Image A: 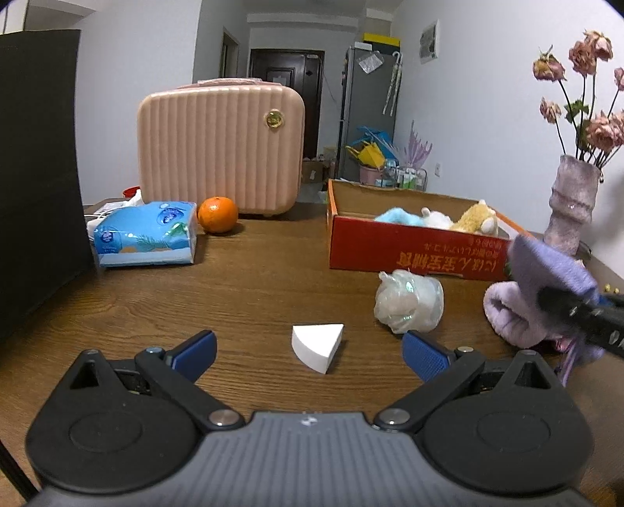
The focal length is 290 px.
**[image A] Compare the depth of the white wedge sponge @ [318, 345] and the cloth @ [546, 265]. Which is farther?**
the white wedge sponge

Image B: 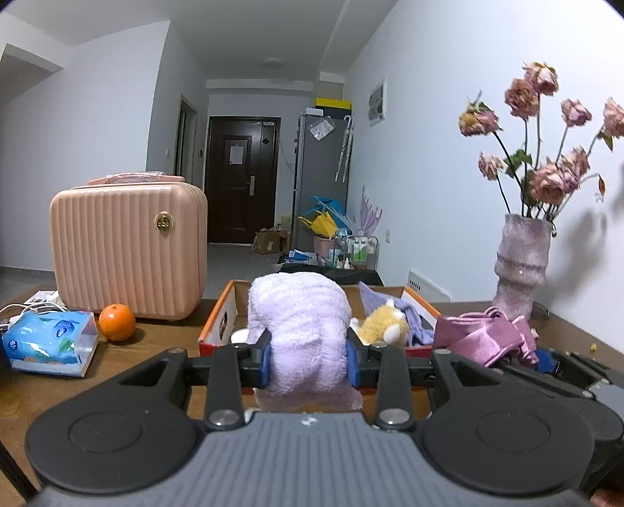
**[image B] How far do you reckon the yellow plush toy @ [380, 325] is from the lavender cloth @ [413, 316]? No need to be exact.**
6 cm

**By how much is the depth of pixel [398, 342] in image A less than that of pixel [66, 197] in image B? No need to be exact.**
11 cm

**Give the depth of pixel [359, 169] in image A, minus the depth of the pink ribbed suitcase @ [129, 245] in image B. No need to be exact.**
239 cm

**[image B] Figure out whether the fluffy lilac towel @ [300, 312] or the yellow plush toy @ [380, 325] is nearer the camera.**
the fluffy lilac towel

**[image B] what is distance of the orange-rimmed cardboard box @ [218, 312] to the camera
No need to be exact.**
38 cm

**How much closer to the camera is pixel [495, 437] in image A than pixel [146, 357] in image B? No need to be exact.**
31 cm

